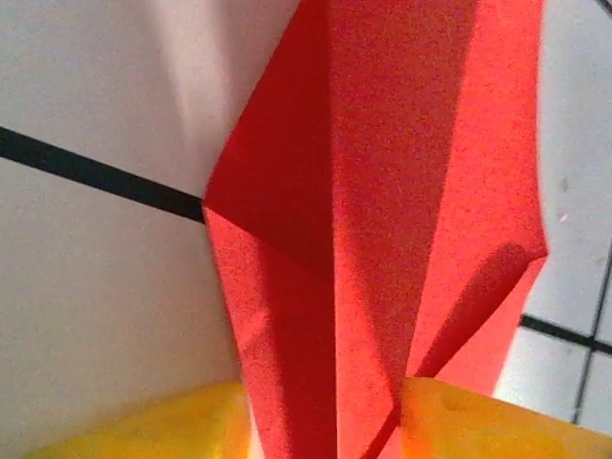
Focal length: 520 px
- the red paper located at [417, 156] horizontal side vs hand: Right
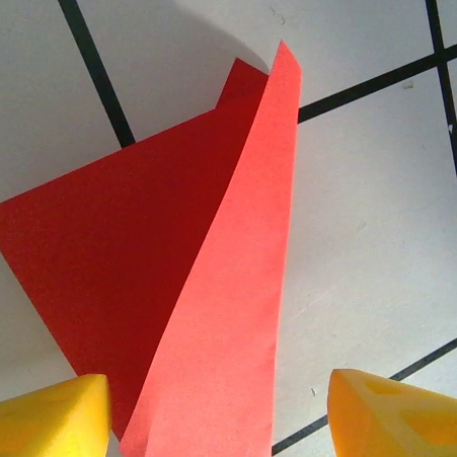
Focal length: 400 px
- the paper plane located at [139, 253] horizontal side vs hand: Left
